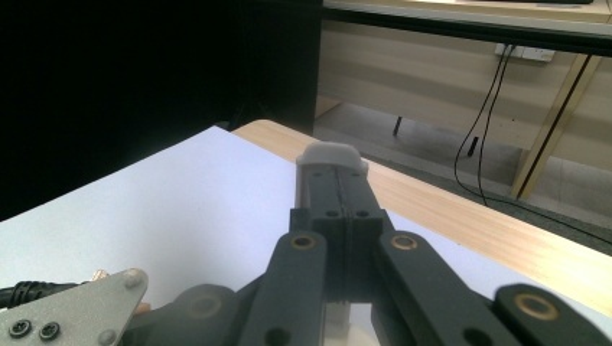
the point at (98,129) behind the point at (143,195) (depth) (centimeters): 42.6
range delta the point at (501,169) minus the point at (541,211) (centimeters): 23.4
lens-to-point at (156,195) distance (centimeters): 37.5
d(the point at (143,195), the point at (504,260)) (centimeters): 40.8
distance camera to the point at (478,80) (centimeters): 121.6
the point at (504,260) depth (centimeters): 32.0
